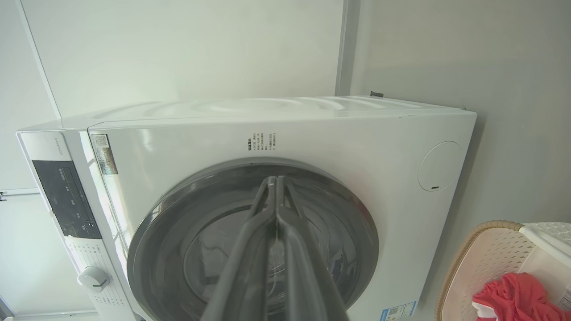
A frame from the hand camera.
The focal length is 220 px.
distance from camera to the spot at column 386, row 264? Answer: approx. 54.7cm
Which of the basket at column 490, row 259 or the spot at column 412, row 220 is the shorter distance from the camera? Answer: the basket at column 490, row 259
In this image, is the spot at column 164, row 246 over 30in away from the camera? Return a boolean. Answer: false
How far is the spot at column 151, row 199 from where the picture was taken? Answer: approx. 39.2cm
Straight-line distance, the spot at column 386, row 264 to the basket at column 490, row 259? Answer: approx. 22.9cm
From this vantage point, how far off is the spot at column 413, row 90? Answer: approx. 65.1cm
